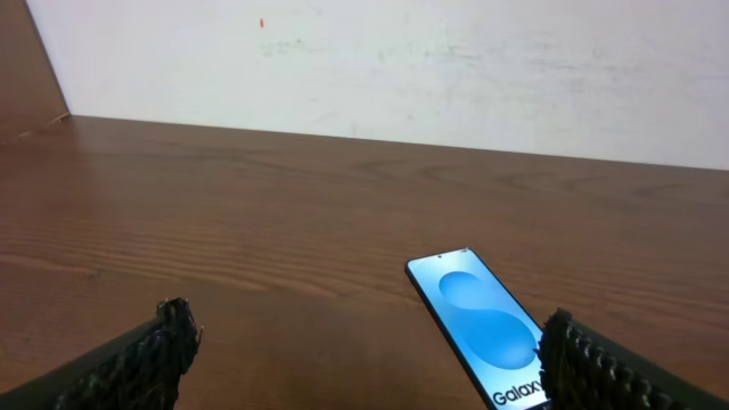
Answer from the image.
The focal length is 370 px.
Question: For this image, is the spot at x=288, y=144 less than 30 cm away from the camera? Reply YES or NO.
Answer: NO

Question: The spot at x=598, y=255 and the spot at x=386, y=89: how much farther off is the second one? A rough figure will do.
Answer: 18 cm.

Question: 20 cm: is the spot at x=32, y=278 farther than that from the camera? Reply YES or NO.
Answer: YES

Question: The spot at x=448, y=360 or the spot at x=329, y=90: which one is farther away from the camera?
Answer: The spot at x=329, y=90 is farther.

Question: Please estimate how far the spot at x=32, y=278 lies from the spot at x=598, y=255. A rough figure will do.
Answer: Estimated: 54 cm.

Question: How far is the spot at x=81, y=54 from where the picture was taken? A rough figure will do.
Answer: I'd say 57 cm.

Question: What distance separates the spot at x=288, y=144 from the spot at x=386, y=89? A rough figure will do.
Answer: Roughly 17 cm in a straight line.

